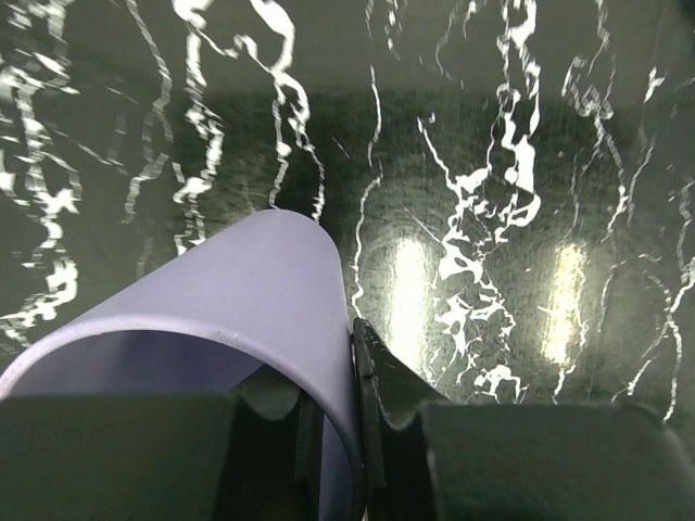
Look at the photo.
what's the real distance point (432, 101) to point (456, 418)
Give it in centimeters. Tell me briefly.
I'd say 23.3cm.
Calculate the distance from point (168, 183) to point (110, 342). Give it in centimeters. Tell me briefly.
The distance is about 15.6cm.
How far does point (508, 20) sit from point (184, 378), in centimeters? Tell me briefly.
~24.1cm
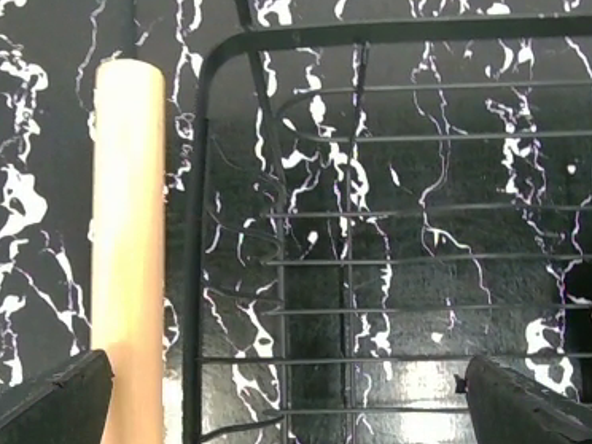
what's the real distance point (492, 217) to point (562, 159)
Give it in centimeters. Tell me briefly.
I'd say 5.4cm.
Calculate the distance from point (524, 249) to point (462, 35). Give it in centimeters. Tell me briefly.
The distance is about 17.0cm.
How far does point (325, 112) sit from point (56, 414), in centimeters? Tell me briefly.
~28.8cm
